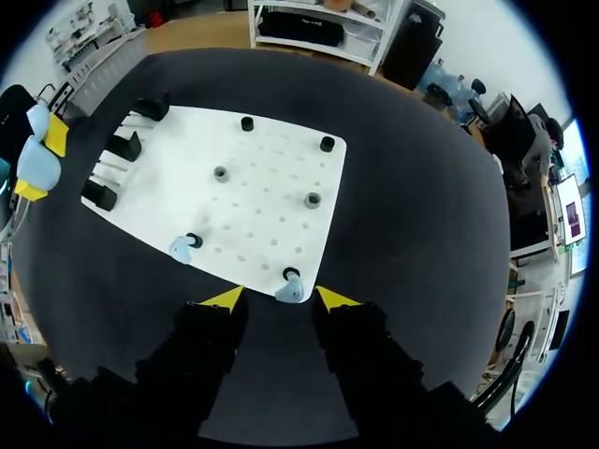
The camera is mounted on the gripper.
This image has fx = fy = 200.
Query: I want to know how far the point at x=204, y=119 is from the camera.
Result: 18.6 cm
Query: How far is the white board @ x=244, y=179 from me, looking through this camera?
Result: 16.8 cm
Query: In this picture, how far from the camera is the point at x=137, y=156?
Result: 16.3 cm
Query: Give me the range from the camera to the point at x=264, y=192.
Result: 16.6 cm
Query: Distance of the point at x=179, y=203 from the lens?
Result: 15.9 cm
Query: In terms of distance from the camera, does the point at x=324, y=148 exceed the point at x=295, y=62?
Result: No
